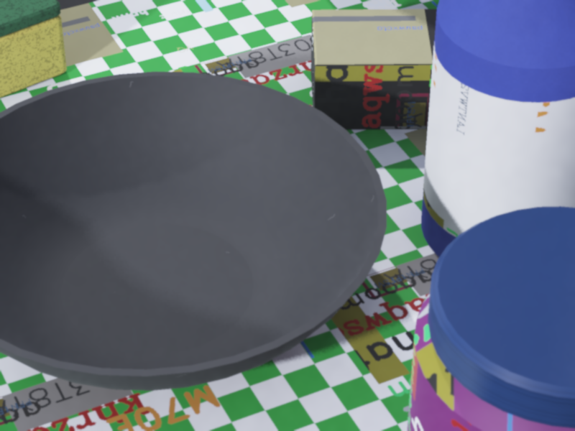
i need the depth for the bowl located at (176, 228)
A) 11.9 centimeters B) 60.2 centimeters C) 35.1 centimeters D) 20.4 centimeters
Answer: B
Depth estimate for pixel (336, 65), please.
A) 134.0 centimeters B) 282.7 centimeters C) 63.5 centimeters D) 30.1 centimeters
Answer: C
Guess how far pixel (292, 271) is from the lens.
A) 87.9 centimeters B) 57.8 centimeters
Answer: B
Compute the depth of pixel (287, 182) in camera coordinates.
A) 60.0 centimeters B) 260.2 centimeters C) 541.8 centimeters D) 124.9 centimeters
Answer: A
Can you tell how far pixel (64, 210) is from the camera?
A) 60.2 centimeters B) 115.2 centimeters C) 220.8 centimeters
Answer: A
How far is pixel (374, 260) from me, looking through this camera?
A) 53.1 centimeters B) 77.7 centimeters
Answer: A
